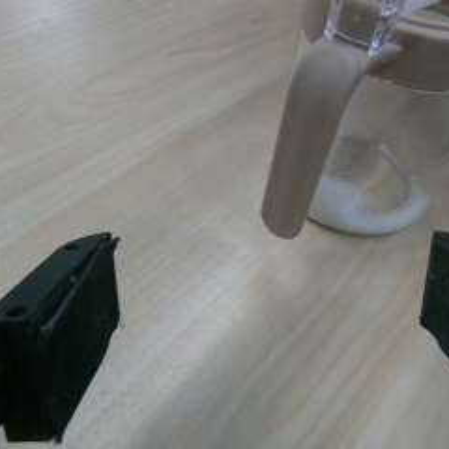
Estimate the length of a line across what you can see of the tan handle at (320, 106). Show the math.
Real span ≈ 6.3 cm
Edges: (262, 211), (353, 48)
Apparent span = sqrt((353 - 262)^2 + (211 - 48)^2) = 187 px
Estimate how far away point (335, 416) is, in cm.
13.1
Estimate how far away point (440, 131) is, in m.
0.148
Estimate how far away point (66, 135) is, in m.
0.210
